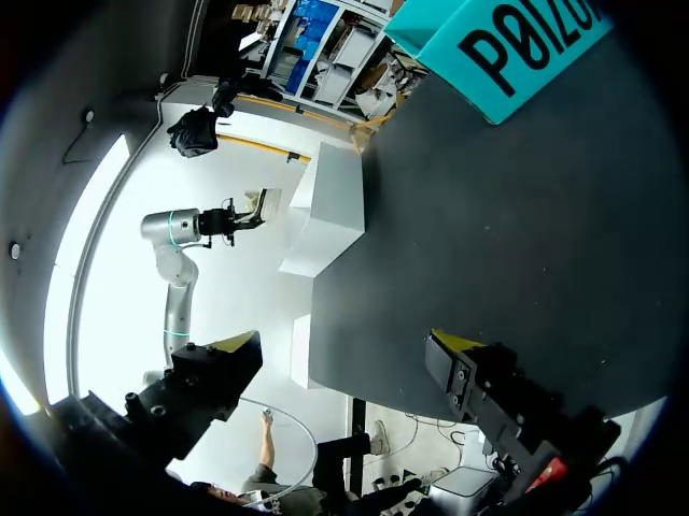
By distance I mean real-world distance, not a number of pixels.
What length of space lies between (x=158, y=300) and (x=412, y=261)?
67.57 inches

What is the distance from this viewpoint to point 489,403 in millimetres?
42

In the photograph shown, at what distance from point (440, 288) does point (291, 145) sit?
215.6 cm

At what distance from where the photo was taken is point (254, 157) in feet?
6.123

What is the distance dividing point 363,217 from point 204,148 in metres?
1.333

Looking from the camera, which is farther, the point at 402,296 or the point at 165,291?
the point at 165,291

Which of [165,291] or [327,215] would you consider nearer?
[327,215]

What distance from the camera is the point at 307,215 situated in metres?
0.917

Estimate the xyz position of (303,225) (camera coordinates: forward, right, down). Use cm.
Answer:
(89.5, -17.2, -12.3)

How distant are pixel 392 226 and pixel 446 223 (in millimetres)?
148

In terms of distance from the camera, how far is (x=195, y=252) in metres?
1.445

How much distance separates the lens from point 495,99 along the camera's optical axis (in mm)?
190

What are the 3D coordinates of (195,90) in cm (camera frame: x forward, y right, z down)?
(155.3, -164.8, -181.0)

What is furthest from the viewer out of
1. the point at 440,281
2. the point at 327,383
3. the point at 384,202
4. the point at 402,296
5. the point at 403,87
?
the point at 403,87

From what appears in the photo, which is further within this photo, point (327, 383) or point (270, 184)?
point (270, 184)

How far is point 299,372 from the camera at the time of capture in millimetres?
1299

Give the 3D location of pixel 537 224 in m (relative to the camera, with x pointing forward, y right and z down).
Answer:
(0.175, 0.205, -0.034)

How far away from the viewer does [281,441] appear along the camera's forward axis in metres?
1.254

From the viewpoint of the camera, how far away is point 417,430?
1.086 m

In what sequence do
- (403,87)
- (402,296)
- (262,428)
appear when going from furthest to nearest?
(403,87)
(262,428)
(402,296)

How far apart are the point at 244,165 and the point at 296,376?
1.813m

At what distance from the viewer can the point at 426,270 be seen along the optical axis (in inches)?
13.12

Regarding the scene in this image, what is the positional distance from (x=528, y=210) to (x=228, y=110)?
2.253m
